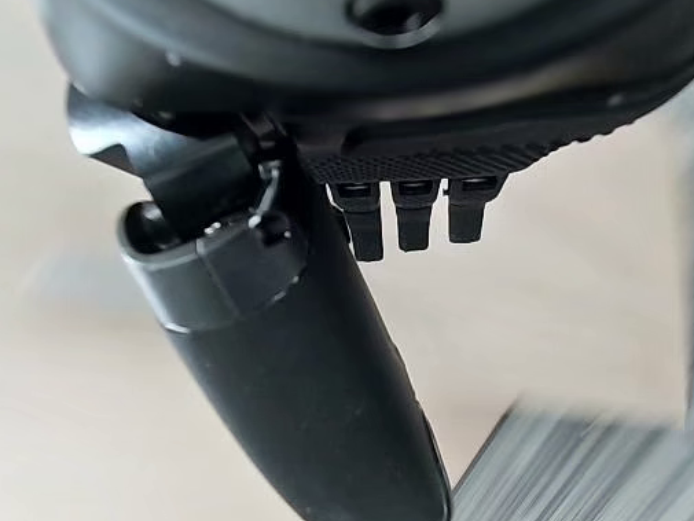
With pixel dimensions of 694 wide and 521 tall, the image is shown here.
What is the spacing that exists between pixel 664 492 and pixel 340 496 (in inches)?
25.85

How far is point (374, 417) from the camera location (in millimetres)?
73

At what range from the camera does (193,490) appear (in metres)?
0.49

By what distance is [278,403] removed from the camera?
6.7 cm

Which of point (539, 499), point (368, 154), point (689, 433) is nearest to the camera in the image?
point (368, 154)

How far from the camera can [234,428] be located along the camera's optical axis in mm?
70

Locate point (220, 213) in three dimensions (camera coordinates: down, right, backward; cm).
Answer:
(-0.7, -1.8, -6.1)

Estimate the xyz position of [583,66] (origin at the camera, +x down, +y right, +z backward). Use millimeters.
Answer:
(-22, 27, -49)

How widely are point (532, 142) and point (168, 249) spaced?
56 millimetres

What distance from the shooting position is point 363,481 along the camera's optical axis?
0.08 meters

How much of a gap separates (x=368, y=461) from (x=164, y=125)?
6.4 cm

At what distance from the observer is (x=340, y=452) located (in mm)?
73

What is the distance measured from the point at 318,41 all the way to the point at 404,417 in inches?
2.52

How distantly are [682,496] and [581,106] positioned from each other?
0.68 meters

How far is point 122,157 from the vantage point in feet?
0.21

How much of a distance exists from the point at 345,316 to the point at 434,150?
0.097ft

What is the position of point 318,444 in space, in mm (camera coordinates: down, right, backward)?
(32, -5, -72)

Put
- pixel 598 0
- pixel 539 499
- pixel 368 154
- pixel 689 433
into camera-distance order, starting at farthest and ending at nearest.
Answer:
pixel 539 499 → pixel 689 433 → pixel 368 154 → pixel 598 0

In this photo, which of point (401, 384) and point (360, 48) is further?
point (401, 384)

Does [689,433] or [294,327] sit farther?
[689,433]

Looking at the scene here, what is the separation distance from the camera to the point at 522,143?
6.5cm

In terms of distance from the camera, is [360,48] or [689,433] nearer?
[360,48]

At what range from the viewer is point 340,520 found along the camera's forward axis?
0.268 feet
